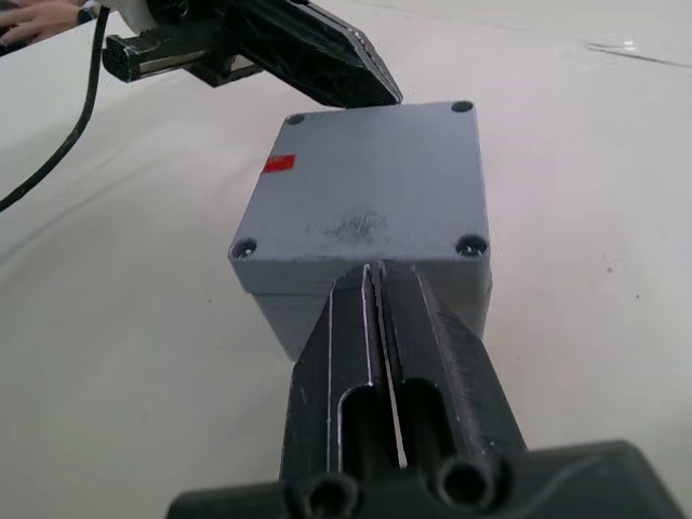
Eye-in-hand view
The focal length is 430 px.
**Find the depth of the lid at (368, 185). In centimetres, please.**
12.0 centimetres.

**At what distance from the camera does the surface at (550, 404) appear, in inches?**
4.8 inches.

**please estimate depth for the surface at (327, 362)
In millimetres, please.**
66 millimetres.

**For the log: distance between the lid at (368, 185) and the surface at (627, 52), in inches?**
9.5 inches.

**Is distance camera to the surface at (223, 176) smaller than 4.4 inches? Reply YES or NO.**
NO.

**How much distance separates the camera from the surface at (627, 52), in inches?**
10.2 inches.

